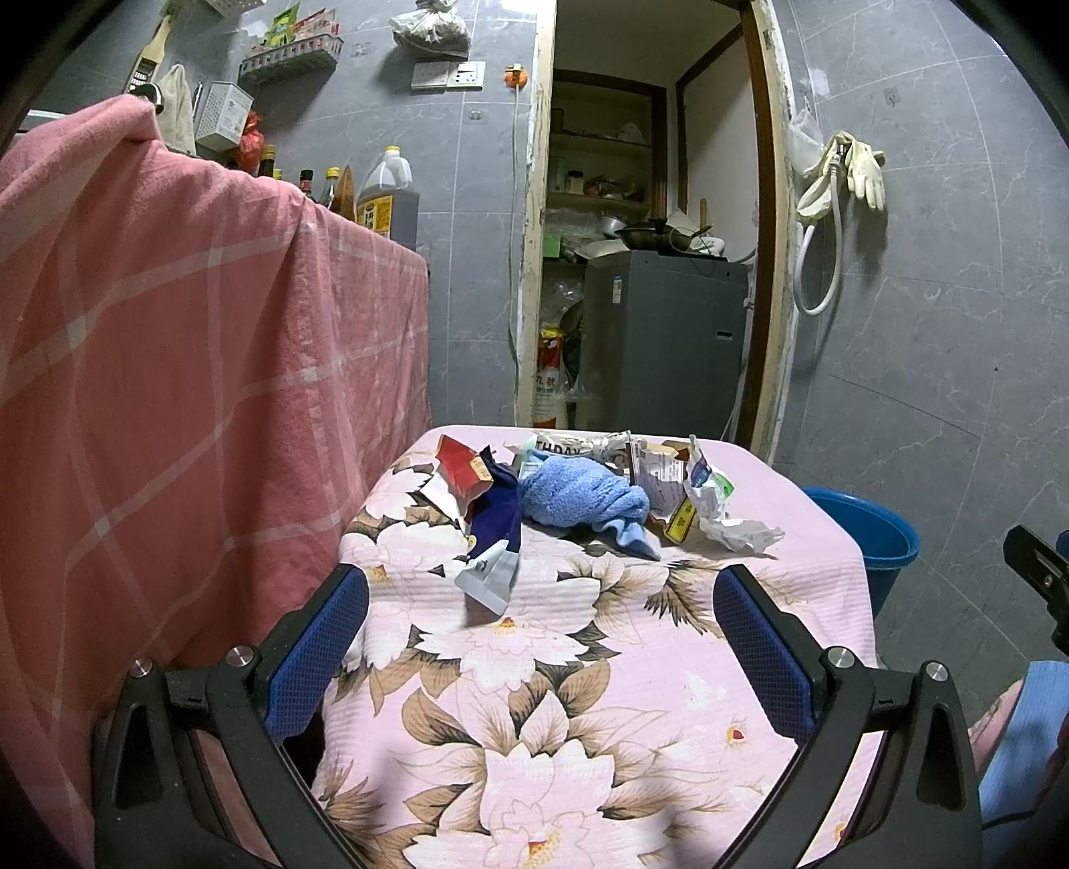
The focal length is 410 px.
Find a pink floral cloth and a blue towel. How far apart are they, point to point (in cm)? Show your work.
Pink floral cloth: pixel (588, 728), depth ≈ 15.7 cm
Blue towel: pixel (566, 493), depth ≈ 28.5 cm
Gap across the image ≈ 9.9 cm
Depth gap = 28.5 - 15.7 = 12.8 cm
Straight-line distance = √(gap across the image² + depth gap²) = √(9.9² + 12.8²) = 16.2 cm
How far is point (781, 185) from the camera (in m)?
0.81
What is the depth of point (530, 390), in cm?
94.7
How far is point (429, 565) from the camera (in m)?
0.25
